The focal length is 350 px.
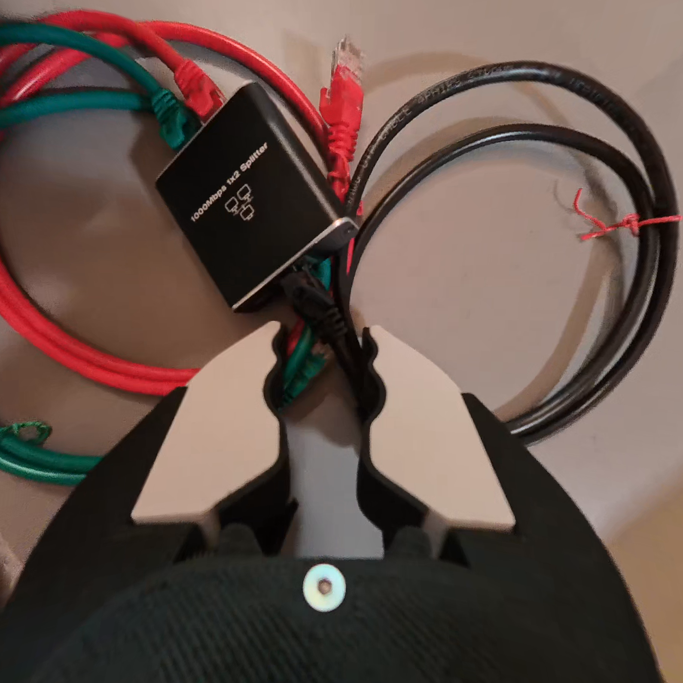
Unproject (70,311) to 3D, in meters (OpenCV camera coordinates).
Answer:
(-0.114, -0.013, 0.141)

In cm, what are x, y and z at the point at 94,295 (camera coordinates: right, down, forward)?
(-10.5, -1.9, 14.2)

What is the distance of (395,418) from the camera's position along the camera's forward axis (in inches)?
3.40

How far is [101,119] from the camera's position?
0.472 ft

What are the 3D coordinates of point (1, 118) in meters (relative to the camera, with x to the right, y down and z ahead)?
(-0.134, -0.088, 0.132)

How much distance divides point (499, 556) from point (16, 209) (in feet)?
0.669

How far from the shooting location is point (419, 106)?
14.1 centimetres

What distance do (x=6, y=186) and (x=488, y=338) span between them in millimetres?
215

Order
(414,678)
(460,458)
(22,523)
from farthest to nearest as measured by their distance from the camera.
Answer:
1. (22,523)
2. (460,458)
3. (414,678)

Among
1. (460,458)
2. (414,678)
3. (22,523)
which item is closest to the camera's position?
(414,678)

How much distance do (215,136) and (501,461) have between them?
0.137 meters

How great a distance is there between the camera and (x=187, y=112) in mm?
136

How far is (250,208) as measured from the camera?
12.3 centimetres

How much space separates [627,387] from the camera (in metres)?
0.158

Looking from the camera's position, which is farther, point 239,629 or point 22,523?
point 22,523

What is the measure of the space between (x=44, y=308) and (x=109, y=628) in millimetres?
145

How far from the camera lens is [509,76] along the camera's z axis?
0.144m

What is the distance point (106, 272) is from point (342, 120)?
0.114 m

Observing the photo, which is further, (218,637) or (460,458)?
(460,458)

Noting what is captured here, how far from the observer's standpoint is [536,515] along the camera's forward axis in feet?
0.216

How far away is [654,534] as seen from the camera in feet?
0.514

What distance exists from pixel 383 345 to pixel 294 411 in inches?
2.14
